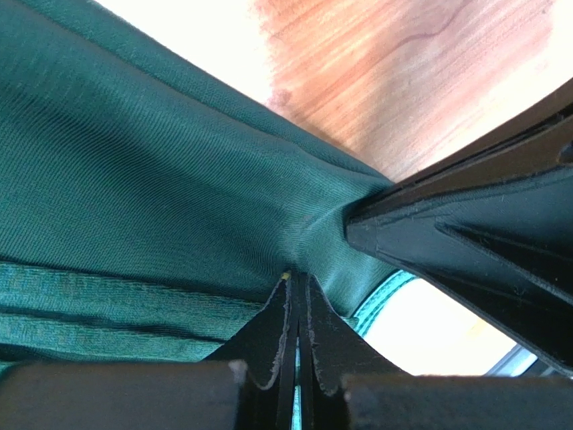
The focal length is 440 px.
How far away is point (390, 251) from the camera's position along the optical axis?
13.9cm

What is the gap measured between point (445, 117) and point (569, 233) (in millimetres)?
72

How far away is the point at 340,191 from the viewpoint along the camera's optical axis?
0.137m

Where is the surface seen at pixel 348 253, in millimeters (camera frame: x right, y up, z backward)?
(23, -14, -161)

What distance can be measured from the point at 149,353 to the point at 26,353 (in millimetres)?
32

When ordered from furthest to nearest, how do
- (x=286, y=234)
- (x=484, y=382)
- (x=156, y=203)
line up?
(x=286, y=234) → (x=156, y=203) → (x=484, y=382)

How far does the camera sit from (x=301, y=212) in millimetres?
137

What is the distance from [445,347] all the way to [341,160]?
0.161 m

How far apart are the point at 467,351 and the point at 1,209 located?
0.844 feet

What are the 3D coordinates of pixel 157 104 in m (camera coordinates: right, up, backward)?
(-0.030, 0.025, -0.101)

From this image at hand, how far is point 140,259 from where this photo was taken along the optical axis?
122mm

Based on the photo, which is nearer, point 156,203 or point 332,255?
point 156,203

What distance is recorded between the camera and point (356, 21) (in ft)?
0.399

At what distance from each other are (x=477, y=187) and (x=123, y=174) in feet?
0.283

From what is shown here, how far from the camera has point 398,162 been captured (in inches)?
6.14

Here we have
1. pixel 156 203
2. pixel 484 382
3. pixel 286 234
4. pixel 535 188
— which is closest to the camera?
pixel 484 382

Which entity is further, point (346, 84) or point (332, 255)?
point (332, 255)

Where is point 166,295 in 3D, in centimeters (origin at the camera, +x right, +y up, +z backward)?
(-3.5, -2.4, -12.8)

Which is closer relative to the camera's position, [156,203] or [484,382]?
[484,382]

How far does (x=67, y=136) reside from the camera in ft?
0.324

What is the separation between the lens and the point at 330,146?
0.133 m

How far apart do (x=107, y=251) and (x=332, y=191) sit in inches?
2.64

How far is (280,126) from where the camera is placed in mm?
122
